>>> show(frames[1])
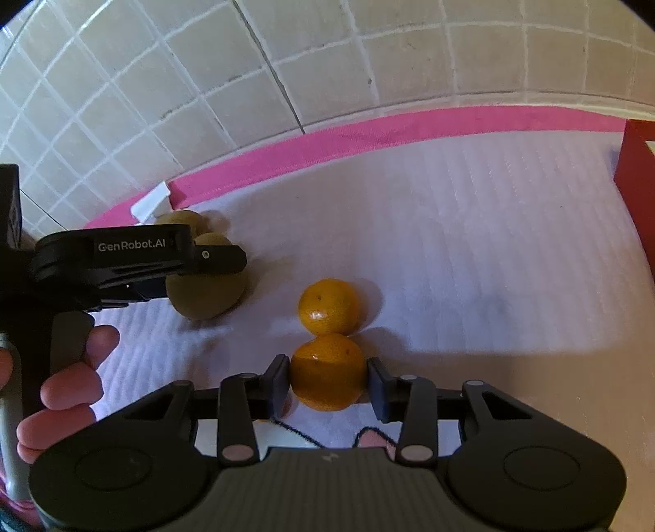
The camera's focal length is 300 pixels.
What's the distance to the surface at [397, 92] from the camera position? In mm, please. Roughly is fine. 232 millimeters.
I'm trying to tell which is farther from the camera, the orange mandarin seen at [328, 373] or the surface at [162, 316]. The surface at [162, 316].
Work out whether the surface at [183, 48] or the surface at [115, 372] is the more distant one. The surface at [115, 372].
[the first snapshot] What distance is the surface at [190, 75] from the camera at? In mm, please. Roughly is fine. 208 millimeters.
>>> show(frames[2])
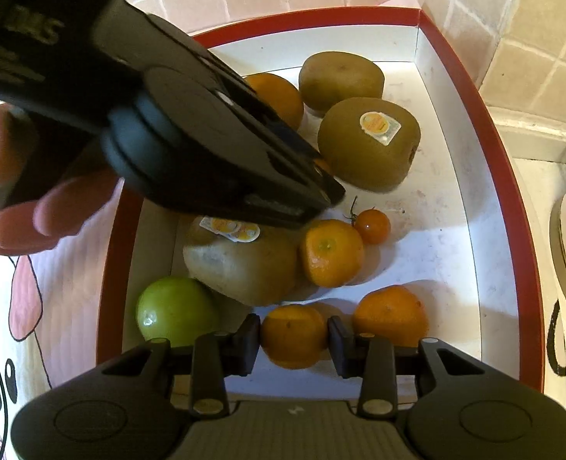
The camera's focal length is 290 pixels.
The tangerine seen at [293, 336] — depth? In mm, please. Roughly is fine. 116 millimeters.
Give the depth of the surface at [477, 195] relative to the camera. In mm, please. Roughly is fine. 154 millimeters.
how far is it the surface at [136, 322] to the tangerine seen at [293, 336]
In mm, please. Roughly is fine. 101 millimeters.
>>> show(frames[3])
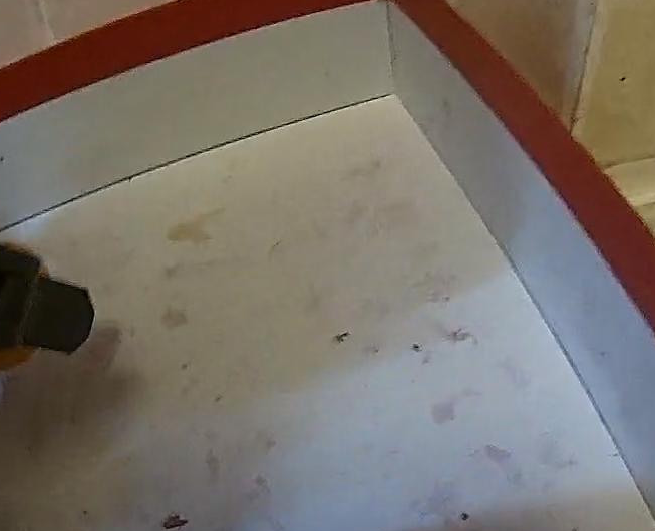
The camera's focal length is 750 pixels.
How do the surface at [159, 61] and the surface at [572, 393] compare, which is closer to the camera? The surface at [572, 393].
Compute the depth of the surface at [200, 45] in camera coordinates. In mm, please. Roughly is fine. 257 millimeters.
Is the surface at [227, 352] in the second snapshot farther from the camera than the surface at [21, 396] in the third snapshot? No.
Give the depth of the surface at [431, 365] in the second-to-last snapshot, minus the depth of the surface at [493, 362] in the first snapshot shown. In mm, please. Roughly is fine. -87 millimeters.
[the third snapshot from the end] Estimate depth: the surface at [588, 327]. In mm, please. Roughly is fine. 137 millimeters.
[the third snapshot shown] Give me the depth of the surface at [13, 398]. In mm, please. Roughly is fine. 222 millimeters.
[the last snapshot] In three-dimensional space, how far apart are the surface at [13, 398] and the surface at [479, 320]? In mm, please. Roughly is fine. 149 millimeters.
